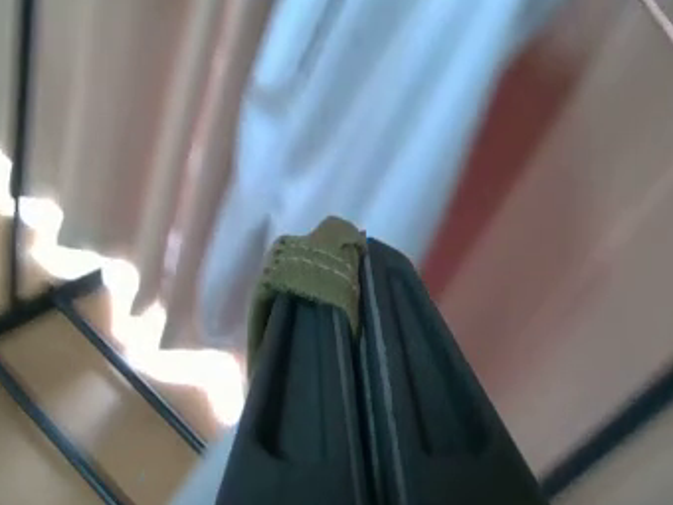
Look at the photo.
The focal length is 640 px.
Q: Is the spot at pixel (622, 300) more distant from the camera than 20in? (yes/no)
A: yes
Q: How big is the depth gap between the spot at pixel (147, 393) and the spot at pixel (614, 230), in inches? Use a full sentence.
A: Along the optical axis, the spot at pixel (147, 393) is offset behind the spot at pixel (614, 230) by 13.9in.
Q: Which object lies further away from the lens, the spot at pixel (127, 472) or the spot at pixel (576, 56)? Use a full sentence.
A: Ranking the spot at pixel (127, 472) and the spot at pixel (576, 56) by depth, the farther comes out as the spot at pixel (127, 472).
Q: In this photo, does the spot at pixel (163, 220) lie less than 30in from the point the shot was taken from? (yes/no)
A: no
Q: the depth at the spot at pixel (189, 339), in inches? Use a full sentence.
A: Measured from the camera, the spot at pixel (189, 339) is 41.5in away.
